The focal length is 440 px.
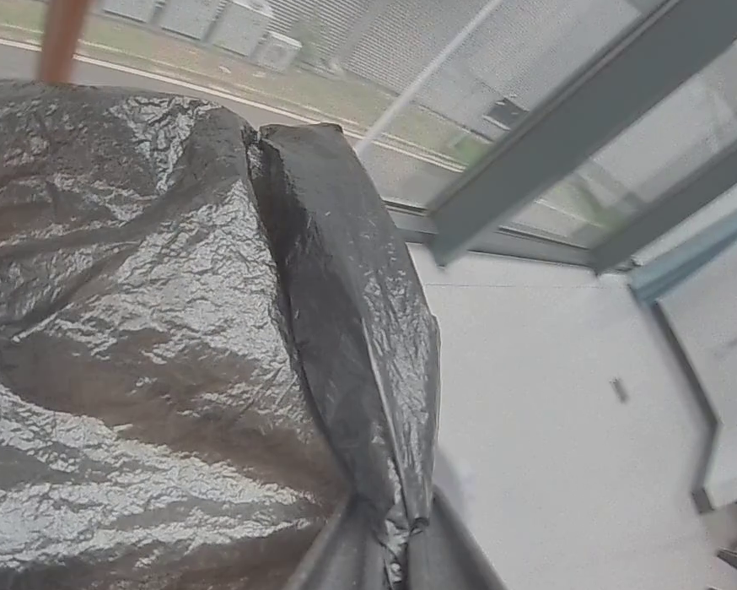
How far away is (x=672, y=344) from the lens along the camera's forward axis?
276.8 cm

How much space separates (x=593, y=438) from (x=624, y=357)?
79.8 centimetres

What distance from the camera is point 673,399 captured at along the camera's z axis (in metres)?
2.27

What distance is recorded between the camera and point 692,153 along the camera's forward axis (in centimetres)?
163.7

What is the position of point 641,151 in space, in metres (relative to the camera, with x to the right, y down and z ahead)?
(1.062, -0.546, 1.473)

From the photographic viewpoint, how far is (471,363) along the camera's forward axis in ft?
3.78

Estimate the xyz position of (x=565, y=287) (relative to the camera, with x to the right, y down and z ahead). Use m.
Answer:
(0.905, -0.027, 1.911)

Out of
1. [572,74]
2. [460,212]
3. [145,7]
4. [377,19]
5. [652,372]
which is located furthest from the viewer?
[652,372]

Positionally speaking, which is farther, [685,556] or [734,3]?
[685,556]

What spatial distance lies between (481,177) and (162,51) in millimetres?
847

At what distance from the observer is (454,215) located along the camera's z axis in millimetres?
1205

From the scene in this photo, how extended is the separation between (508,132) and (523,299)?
69.2 centimetres

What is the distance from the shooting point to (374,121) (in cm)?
86.9

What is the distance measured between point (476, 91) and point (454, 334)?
62.0 cm

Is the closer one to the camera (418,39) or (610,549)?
(418,39)

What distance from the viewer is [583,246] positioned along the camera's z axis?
222.3 centimetres

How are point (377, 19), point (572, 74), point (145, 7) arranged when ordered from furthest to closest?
point (572, 74) > point (377, 19) > point (145, 7)

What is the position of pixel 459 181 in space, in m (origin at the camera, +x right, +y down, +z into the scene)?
(0.251, -0.312, 1.176)

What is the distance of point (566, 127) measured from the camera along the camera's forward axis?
0.97m

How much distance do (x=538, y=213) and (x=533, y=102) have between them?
0.71m

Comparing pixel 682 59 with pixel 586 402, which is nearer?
pixel 682 59

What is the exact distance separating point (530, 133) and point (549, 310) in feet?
2.74

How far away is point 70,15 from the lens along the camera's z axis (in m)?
0.20
